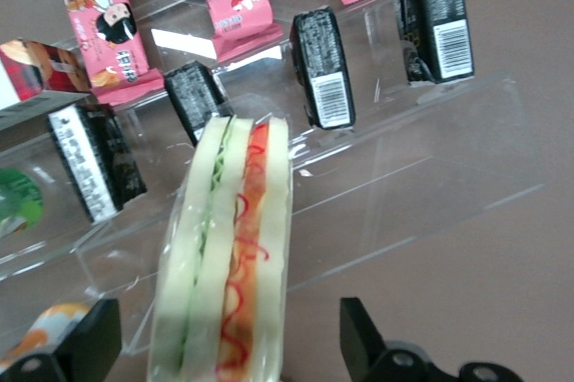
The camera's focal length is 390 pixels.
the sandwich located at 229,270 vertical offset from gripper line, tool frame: Up by 0.8 cm.
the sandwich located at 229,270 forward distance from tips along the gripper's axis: 1.4 cm.
